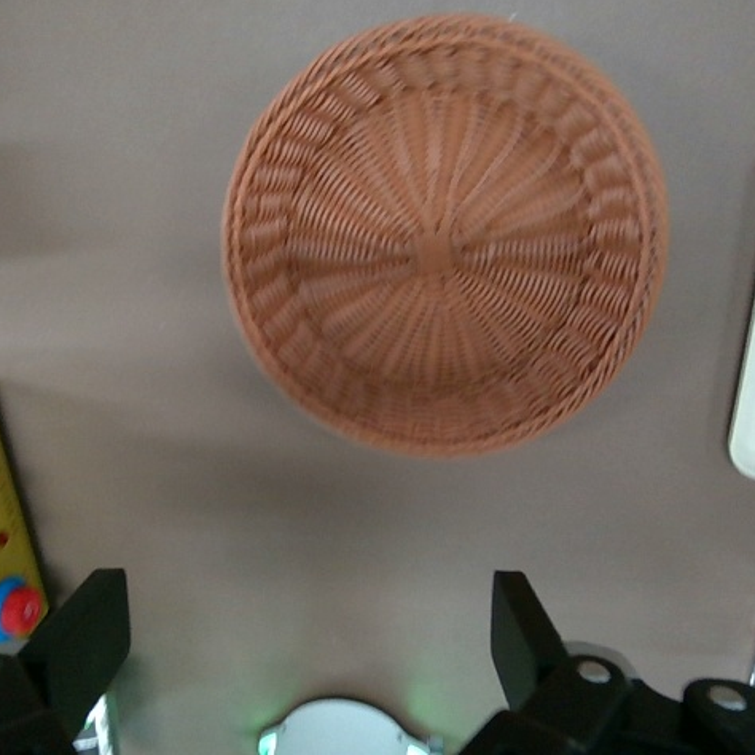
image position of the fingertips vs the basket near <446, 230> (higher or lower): lower
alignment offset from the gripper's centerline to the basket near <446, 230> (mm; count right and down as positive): [75, -112]
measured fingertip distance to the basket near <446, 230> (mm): 331
